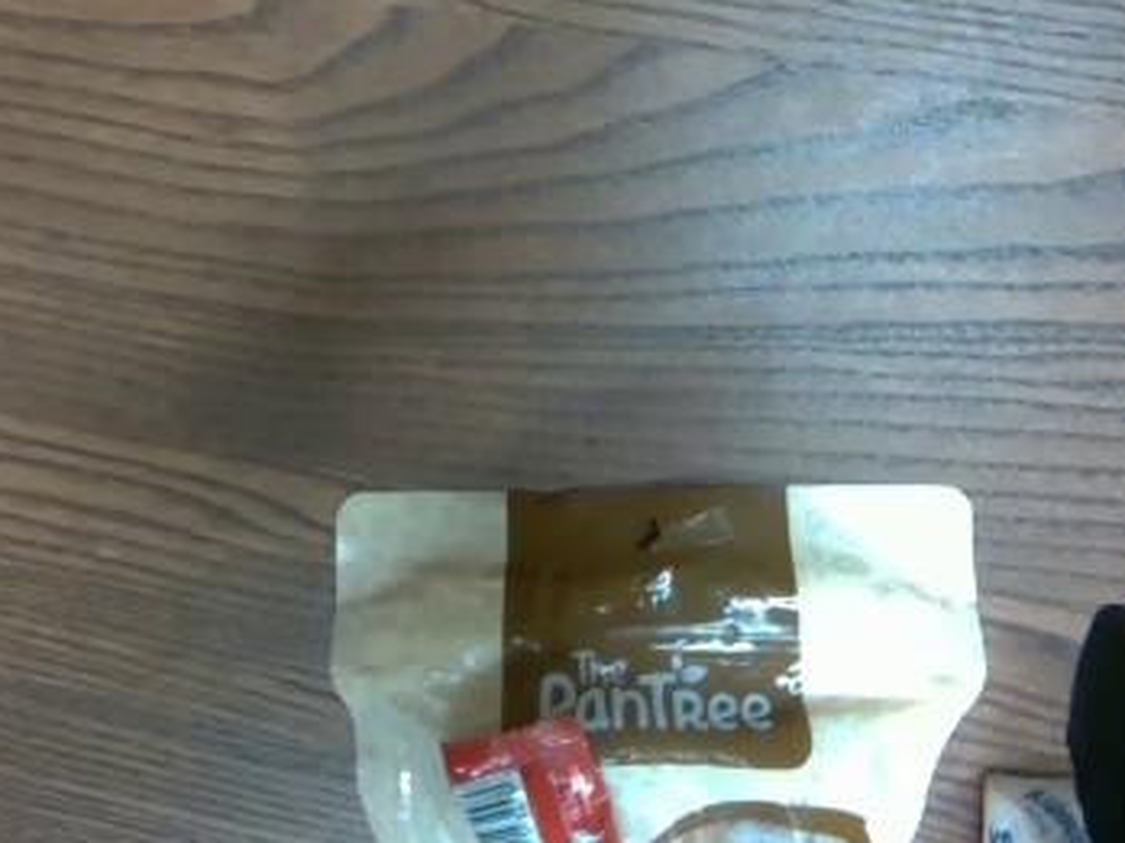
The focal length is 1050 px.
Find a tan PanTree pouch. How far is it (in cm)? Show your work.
Location: (735, 618)
Edges: (334, 678), (981, 678)
Size in pixels = 981 - 334 = 647 px
Physical size ≈ 15.5 cm
Distance from the camera = focal length * physical size / size in pixels = 1050 * 15.5 / 647 = 25.2 cm
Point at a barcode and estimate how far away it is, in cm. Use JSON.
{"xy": [489, 796], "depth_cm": 23.9}
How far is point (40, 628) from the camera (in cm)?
28.3
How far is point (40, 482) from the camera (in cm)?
28.1
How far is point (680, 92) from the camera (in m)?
0.256
